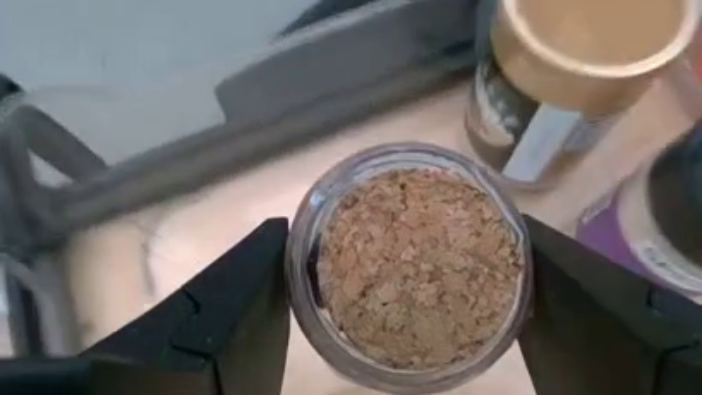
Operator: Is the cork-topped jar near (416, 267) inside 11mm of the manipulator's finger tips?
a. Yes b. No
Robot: b. No
